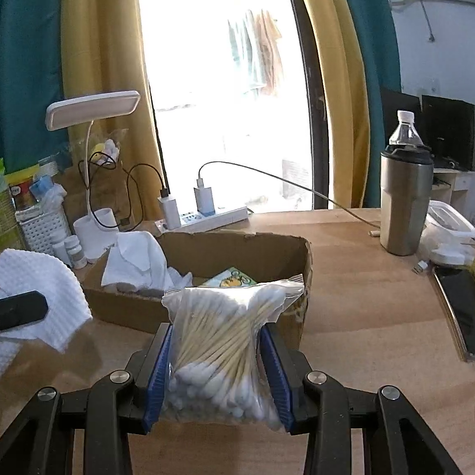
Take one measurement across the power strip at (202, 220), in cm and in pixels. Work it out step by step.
Real size ≈ 19.0 cm
Edges: (157, 227), (247, 215)
Size in pixels = sqrt((247 - 157)^2 + (227 - 215)^2) = 91 px
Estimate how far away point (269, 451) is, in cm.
15.4
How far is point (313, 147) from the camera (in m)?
1.124
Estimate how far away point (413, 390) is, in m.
0.158
